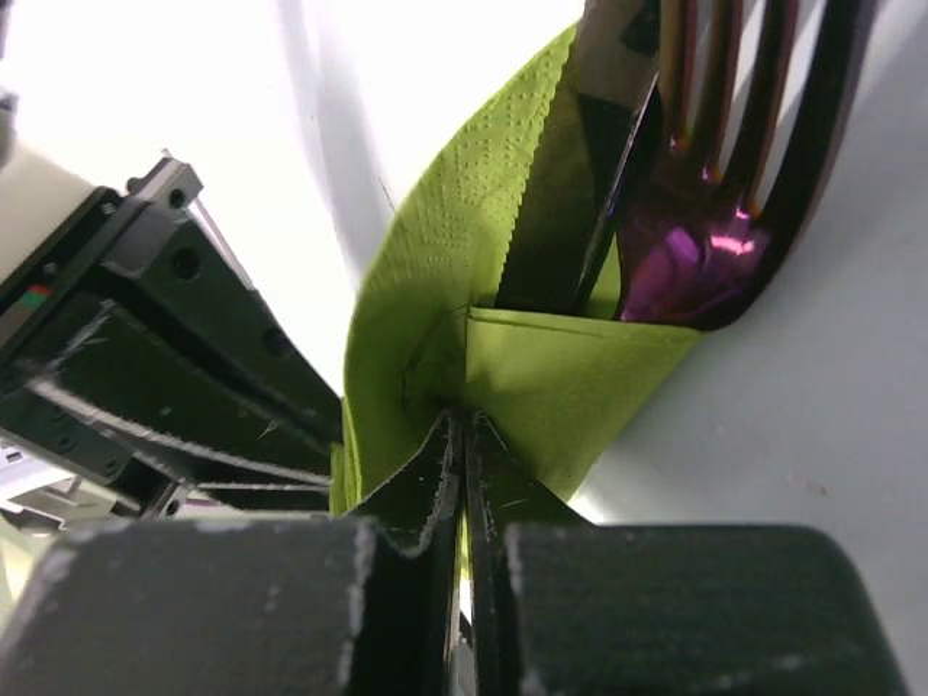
Prompt: Sharing only one half of the picture, left or right, which half would mostly show the dark purple-maroon utensils at (696,160)?
Response: Right

Prompt: Which way should the gripper drift, right or left, to bump into the dark purple-maroon utensils at (696,160)?
Response: Right

